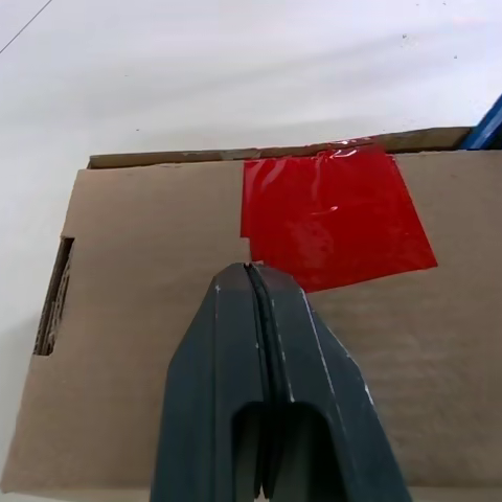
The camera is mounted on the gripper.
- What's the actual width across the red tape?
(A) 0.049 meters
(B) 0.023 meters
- A
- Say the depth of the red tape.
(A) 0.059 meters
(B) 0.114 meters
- B
